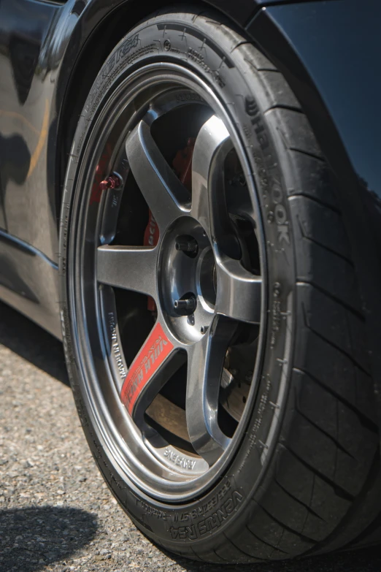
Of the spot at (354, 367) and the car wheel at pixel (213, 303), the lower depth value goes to the spot at (354, 367).
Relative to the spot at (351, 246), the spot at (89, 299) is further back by 41.3 cm.
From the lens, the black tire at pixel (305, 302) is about 102.6 cm away.
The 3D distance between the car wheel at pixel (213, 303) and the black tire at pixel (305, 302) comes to 28.4 cm.
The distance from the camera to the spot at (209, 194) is 121.1 cm.
